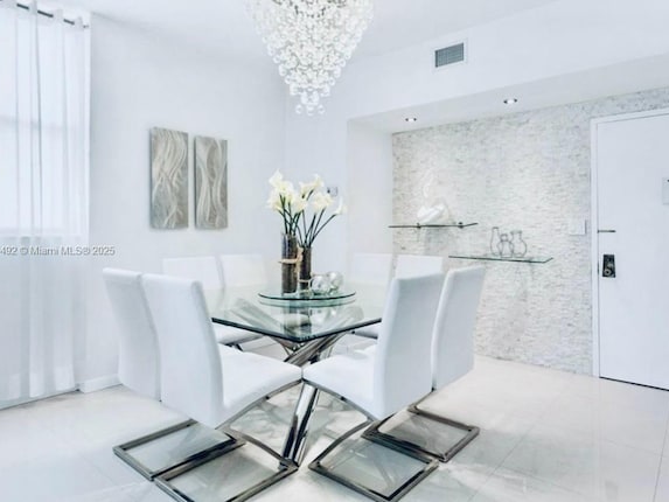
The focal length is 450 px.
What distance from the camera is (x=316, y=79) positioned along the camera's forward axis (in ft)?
8.96

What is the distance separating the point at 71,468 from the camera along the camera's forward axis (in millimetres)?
2233

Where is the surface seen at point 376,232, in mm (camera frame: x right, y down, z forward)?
(426, -184, 4600)

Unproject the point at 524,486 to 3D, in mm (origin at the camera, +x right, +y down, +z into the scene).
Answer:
(864, 1069, 2055)

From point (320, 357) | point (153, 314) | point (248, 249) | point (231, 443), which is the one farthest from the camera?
point (248, 249)

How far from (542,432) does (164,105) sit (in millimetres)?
3602

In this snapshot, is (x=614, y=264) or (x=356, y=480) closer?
(x=356, y=480)

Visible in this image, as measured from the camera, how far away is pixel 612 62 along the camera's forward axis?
112 inches

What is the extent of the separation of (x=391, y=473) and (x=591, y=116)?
3.07 m

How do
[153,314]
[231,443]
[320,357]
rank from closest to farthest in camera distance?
[153,314] → [231,443] → [320,357]

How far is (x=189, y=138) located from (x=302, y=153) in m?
1.19

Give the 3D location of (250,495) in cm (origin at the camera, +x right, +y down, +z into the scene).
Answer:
(-36, 106, 196)

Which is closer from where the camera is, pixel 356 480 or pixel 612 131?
pixel 356 480

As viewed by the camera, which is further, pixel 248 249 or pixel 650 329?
pixel 248 249

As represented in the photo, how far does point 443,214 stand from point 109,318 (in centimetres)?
297

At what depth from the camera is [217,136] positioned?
4.12 metres

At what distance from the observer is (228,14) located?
3296 millimetres

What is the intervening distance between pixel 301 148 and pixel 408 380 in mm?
3169

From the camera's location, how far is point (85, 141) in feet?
10.5

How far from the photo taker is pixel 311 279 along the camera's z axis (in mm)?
2983

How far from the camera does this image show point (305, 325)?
2149 millimetres

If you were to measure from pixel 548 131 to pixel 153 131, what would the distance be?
3226 mm

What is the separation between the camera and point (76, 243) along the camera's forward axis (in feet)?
10.5
